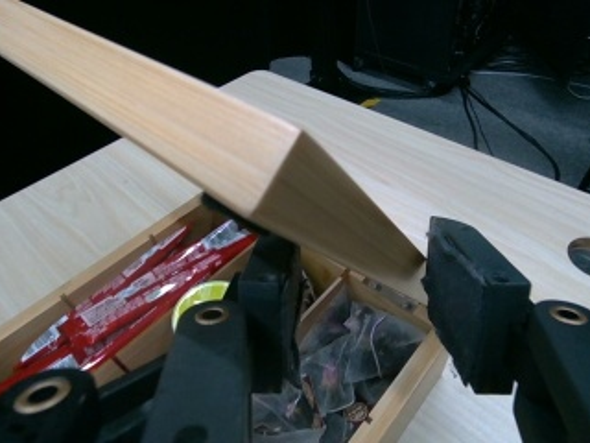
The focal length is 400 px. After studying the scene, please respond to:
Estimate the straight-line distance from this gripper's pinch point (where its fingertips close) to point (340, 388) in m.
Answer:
0.155

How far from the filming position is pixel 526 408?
0.065m

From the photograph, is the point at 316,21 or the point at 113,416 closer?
the point at 113,416

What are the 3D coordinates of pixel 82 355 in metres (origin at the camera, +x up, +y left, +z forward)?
(-0.083, 0.130, 0.258)

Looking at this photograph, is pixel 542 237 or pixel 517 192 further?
pixel 517 192

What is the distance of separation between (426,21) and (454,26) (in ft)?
0.367

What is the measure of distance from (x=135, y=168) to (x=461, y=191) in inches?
15.25

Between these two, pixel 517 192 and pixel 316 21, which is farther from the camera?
pixel 316 21

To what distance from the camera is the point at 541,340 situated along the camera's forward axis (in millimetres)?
60

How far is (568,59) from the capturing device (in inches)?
56.78

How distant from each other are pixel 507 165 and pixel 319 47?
1.442 meters

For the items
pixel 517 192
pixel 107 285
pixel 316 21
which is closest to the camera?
pixel 107 285

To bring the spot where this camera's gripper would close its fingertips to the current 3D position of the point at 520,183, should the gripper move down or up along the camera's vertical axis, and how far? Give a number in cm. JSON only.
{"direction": "up", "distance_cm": 4.8}

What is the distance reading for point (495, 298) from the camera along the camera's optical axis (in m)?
0.067

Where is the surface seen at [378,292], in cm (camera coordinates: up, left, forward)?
(-4.7, -5.6, 26.0)

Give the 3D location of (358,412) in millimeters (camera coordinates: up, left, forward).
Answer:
(-116, -39, 240)

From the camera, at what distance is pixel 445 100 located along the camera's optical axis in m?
1.685

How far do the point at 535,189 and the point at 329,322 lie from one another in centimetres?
29.7

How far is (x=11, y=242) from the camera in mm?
442

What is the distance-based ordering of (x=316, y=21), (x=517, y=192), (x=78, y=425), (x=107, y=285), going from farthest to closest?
(x=316, y=21), (x=517, y=192), (x=107, y=285), (x=78, y=425)

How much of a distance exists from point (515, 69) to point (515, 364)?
2.119 meters

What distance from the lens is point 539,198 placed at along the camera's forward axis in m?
0.402

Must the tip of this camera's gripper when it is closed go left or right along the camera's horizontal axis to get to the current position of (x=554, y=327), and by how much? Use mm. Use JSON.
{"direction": "right", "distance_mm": 23}

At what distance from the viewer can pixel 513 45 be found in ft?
6.294

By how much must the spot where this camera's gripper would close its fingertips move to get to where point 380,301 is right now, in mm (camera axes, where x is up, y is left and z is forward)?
(-47, -38, 150)

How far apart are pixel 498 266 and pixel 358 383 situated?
0.193 meters

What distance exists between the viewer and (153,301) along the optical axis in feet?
0.895
